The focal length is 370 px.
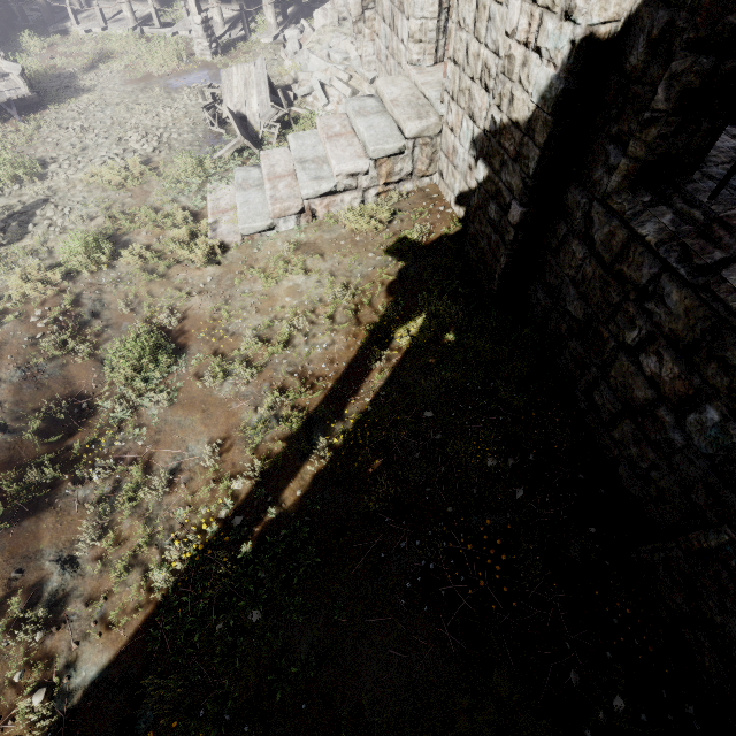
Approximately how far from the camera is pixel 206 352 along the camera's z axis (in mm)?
6863

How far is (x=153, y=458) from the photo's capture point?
5734 mm

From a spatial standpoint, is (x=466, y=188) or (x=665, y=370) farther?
(x=466, y=188)

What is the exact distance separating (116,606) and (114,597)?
12 cm

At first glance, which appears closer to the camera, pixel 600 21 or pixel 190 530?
pixel 600 21

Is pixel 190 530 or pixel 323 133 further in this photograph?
pixel 323 133

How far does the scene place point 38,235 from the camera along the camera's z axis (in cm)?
813

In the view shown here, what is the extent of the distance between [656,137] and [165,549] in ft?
22.7

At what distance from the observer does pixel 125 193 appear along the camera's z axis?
30.0 ft

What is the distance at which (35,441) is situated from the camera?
230 inches

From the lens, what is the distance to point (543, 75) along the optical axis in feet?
12.0

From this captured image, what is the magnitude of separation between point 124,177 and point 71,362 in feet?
17.8

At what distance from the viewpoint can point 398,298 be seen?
6.43m

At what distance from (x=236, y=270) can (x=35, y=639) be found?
6404mm

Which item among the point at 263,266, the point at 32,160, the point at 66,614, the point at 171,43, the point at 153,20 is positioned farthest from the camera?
the point at 153,20

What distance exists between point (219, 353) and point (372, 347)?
114 inches

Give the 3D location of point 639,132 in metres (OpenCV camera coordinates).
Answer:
(2.34, -2.03, 3.17)

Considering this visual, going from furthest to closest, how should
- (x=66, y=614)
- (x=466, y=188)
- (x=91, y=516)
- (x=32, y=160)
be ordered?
(x=32, y=160) → (x=466, y=188) → (x=91, y=516) → (x=66, y=614)

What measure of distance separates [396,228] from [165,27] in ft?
57.1

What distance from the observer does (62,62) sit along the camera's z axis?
14617 mm

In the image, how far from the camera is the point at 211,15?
16.4 metres

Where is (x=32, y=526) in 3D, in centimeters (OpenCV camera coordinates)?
(-465, 219, 510)

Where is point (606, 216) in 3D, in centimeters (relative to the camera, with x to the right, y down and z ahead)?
(243, -154, 375)
